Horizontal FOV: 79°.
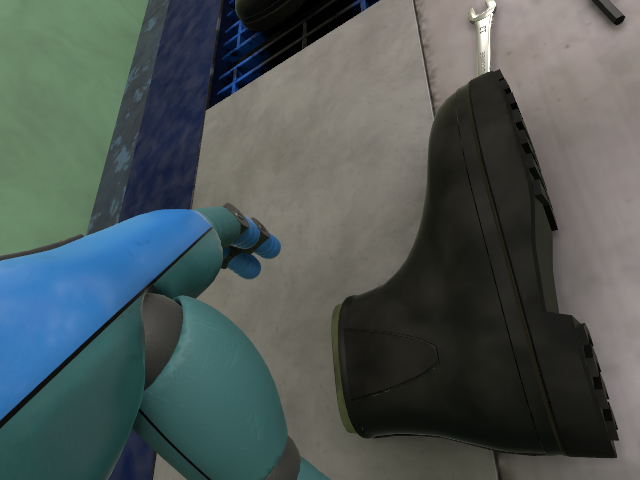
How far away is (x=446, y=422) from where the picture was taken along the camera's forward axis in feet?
0.865

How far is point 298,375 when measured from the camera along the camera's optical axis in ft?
1.356

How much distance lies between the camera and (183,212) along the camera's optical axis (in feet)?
0.401

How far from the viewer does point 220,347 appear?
8.3 centimetres

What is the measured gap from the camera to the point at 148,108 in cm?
90.8

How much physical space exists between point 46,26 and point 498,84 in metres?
1.456

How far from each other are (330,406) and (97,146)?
48.06 inches

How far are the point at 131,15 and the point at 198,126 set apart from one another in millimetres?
1125

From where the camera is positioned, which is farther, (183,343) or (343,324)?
(343,324)

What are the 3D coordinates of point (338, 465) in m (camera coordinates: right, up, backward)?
(0.017, -0.205, -0.355)

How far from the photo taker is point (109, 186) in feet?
3.067

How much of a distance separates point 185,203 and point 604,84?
584 mm

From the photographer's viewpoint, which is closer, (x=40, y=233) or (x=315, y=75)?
(x=315, y=75)

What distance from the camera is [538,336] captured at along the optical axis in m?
0.231

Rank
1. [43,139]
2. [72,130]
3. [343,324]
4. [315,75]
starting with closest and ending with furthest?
[343,324] < [315,75] < [43,139] < [72,130]

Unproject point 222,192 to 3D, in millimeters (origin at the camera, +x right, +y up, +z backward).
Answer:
(-154, 75, -613)

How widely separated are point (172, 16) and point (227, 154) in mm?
640

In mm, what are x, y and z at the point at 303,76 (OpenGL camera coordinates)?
(-25, 250, -594)

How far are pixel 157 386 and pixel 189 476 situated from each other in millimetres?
25

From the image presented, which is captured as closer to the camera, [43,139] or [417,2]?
[417,2]

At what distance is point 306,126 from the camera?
549 mm

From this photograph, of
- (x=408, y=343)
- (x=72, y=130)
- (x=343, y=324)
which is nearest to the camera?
(x=408, y=343)

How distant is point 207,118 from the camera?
0.725 m
